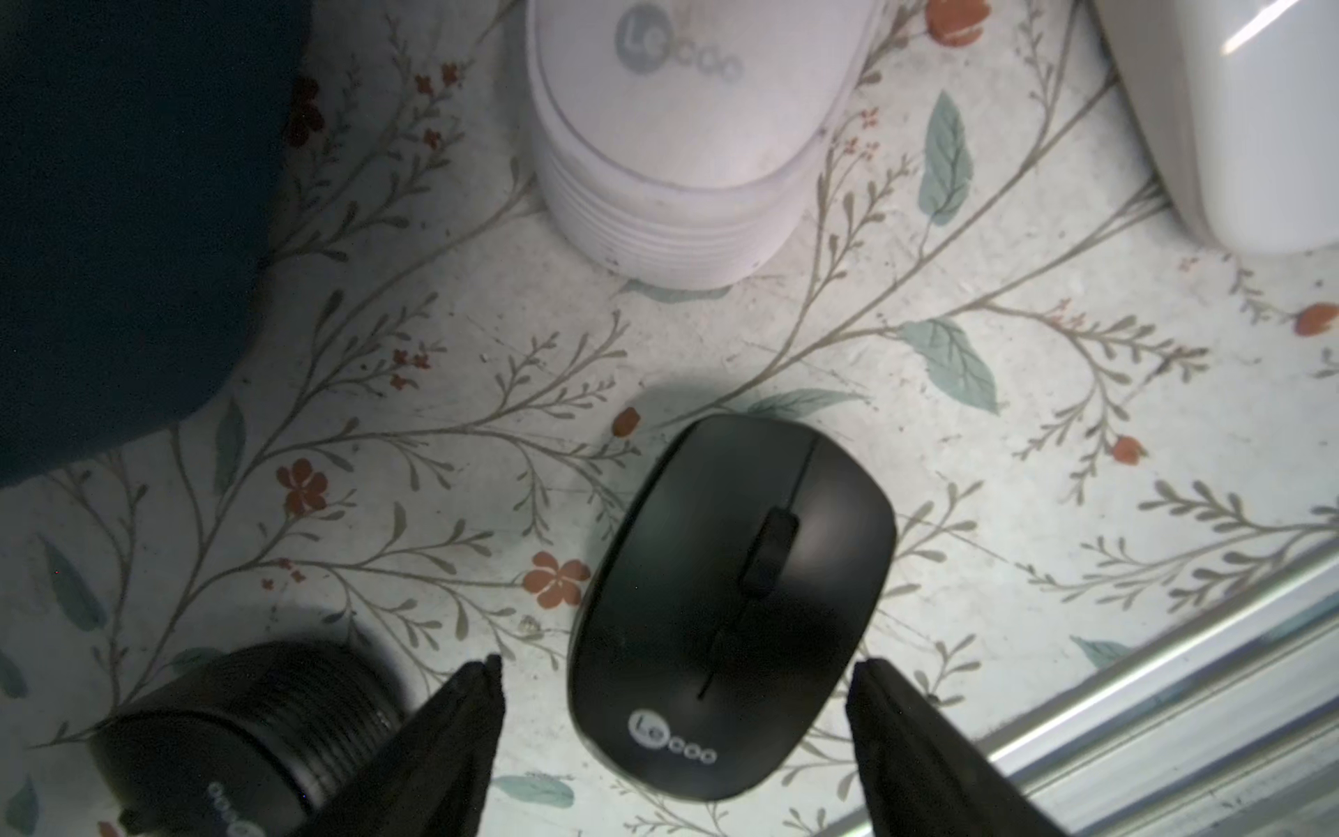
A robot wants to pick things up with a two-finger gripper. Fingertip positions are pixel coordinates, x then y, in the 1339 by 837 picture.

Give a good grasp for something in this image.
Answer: [[594, 443], [884, 598]]

